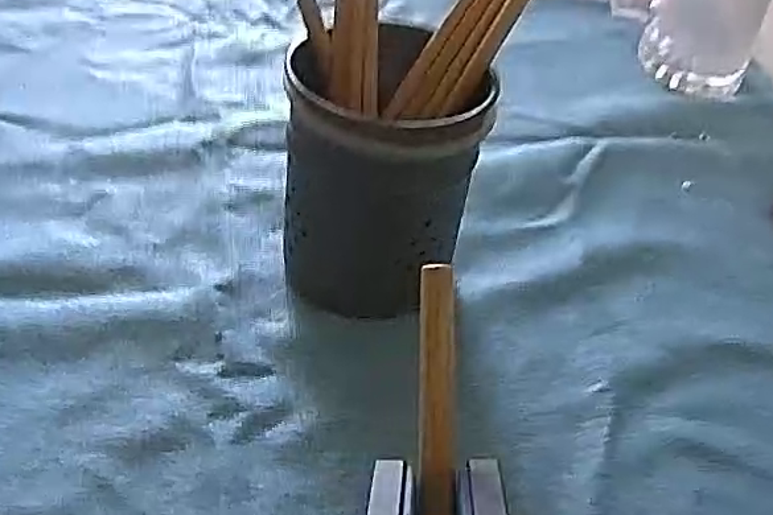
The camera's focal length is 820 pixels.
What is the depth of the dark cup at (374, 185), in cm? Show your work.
Actual size ≈ 7.0 cm
Edges: (287, 170), (464, 201)
Size in the image = √((464 - 287)² + (201 - 170)²) = 180 px
Distance = focal length × actual size / size in the image = 820 × 7.0 / 180 = 31.9 cm
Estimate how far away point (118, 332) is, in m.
0.319
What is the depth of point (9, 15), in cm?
49.0
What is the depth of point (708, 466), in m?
0.318
